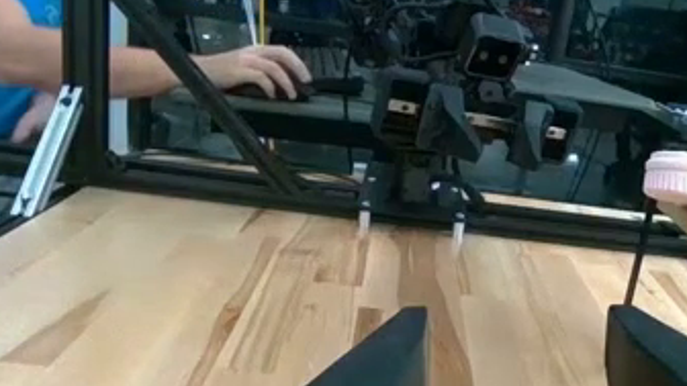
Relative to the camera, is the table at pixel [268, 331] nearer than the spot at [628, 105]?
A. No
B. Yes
B.
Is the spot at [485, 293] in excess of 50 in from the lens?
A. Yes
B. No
B.
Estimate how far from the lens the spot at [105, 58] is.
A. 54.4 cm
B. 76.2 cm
B.
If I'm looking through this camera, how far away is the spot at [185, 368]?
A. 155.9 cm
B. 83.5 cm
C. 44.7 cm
C.
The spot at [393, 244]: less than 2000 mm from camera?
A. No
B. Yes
B.
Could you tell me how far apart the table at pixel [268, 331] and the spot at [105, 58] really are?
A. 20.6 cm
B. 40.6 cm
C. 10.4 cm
B.
